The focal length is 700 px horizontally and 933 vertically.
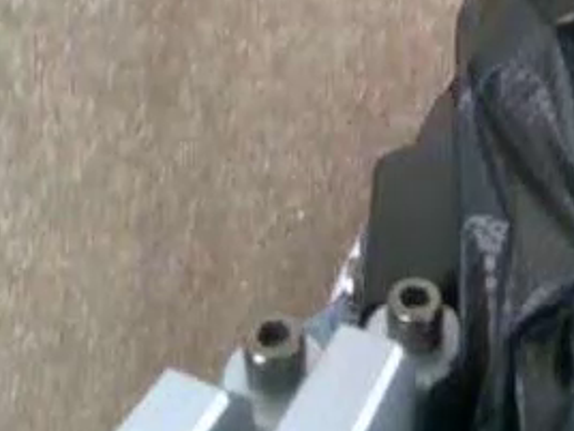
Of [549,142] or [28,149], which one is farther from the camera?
[28,149]

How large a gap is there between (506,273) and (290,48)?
279 mm

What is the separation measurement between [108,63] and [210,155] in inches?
2.27

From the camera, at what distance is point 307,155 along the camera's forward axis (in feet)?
1.171

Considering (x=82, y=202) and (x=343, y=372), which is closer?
(x=343, y=372)

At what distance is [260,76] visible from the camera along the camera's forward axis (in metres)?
0.360

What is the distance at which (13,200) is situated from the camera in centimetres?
32.8

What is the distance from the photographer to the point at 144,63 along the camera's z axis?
1.148 feet

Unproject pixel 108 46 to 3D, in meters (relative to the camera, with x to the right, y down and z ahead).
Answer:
(-0.083, -0.061, 0.348)

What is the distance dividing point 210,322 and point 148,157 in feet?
0.213

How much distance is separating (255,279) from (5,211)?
4.30 inches

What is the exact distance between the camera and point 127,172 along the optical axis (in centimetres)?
33.9

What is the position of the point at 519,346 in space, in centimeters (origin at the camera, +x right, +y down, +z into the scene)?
(3.3, 1.4, 9.5)

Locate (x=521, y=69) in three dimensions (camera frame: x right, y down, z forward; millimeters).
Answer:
(35, -16, 100)

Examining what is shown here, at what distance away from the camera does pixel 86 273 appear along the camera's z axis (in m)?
0.328

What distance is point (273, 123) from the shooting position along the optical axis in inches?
14.05

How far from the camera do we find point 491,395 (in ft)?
0.310

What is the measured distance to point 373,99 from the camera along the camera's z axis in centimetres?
36.9

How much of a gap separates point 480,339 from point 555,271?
0.013 meters
